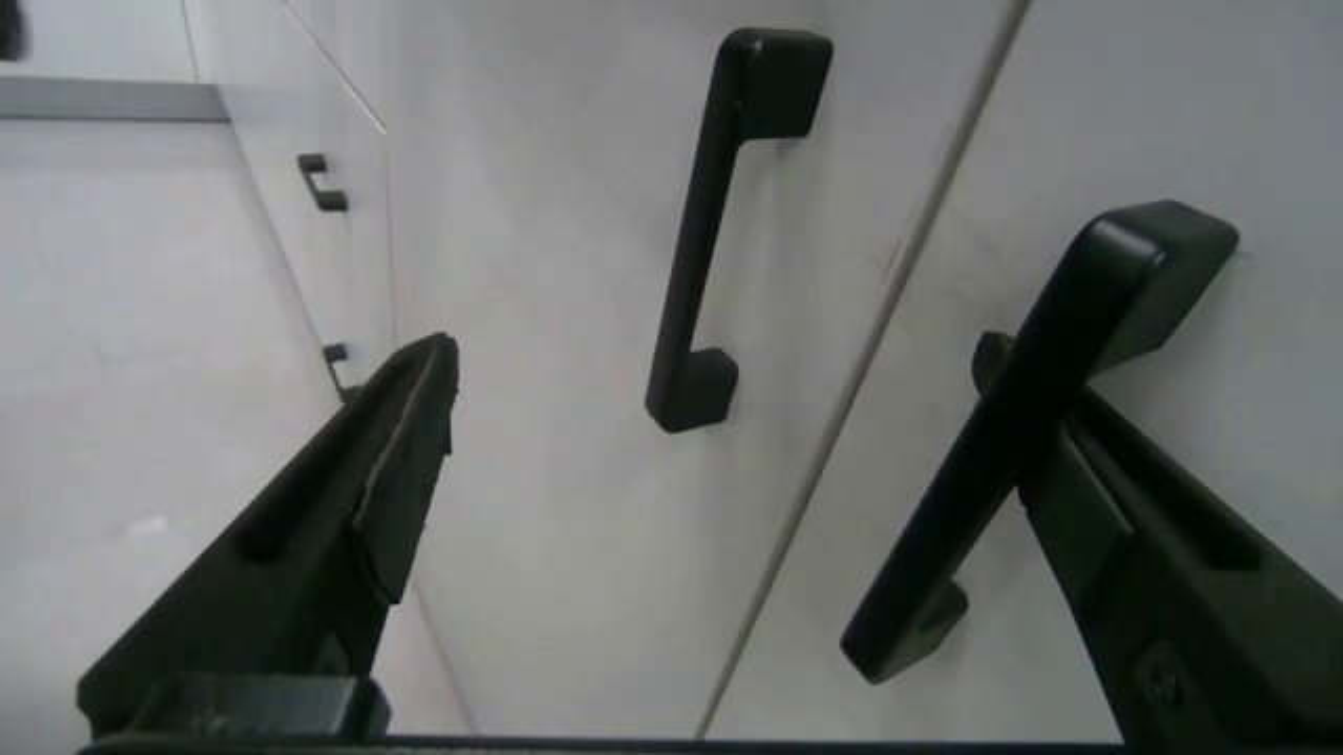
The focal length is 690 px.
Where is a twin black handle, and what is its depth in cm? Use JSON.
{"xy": [1144, 259], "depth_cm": 8.1}
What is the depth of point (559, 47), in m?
0.23
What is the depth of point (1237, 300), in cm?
8.9
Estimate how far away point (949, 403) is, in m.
0.13
